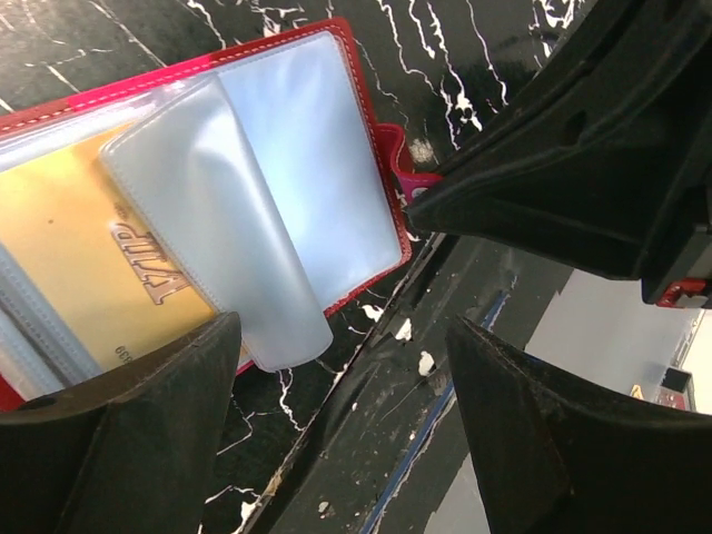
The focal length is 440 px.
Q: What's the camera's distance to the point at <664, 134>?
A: About 9.6 cm
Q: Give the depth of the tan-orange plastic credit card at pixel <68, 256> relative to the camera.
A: About 11.6 cm
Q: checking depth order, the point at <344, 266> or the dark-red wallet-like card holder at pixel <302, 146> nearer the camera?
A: The dark-red wallet-like card holder at pixel <302, 146>
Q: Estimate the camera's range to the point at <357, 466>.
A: About 22.6 cm
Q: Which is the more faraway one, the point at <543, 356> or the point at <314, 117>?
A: The point at <543, 356>
